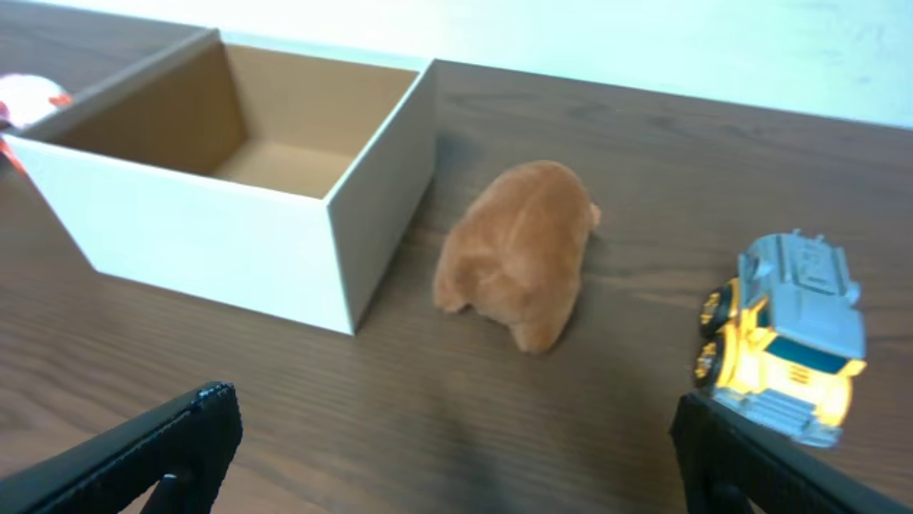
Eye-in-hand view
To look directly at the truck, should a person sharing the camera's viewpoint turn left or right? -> right
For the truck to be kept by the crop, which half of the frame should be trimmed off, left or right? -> left
